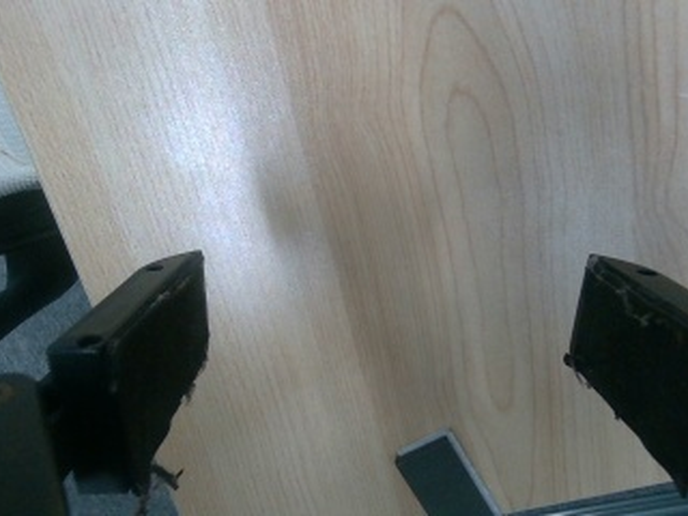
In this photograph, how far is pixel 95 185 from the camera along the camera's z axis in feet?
0.456

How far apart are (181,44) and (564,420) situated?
0.551 feet

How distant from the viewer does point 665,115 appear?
132mm

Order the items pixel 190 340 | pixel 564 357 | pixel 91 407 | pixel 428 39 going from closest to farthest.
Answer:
1. pixel 91 407
2. pixel 190 340
3. pixel 428 39
4. pixel 564 357

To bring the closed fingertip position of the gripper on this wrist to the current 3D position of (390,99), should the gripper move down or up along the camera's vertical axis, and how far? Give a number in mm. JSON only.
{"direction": "up", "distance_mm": 51}

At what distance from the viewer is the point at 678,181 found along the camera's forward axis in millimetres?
136

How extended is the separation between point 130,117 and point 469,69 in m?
0.097

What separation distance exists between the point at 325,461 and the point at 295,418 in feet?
0.065

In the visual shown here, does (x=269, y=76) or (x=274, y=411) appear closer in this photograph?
(x=269, y=76)

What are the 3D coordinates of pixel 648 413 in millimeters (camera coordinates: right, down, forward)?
(50, 26, 77)

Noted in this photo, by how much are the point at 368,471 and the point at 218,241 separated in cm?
9.6

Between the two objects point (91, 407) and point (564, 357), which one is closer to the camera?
point (91, 407)

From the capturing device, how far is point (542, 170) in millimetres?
136

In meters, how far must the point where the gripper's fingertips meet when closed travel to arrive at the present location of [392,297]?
0.036

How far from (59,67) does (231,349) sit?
0.097 meters

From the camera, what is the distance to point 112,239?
0.143 metres

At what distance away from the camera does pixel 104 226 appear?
142 millimetres

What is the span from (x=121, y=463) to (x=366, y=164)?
9.8 centimetres

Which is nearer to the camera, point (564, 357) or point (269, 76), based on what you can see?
point (269, 76)

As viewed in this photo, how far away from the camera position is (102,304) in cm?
7.4

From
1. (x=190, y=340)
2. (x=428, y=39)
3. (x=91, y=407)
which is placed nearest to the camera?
(x=91, y=407)

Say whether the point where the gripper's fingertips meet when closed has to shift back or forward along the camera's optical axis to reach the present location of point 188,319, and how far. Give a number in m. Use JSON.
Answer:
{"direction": "back", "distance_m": 0.025}

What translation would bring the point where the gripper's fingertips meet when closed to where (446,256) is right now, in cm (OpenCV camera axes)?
(2.3, -0.7, 3.1)

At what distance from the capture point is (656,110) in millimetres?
131

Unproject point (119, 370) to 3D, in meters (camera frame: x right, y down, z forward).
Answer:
(-0.031, 0.015, 0.063)

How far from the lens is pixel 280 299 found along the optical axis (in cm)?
14.8

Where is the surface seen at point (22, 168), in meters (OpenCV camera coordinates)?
(-0.145, -0.040, 0.209)
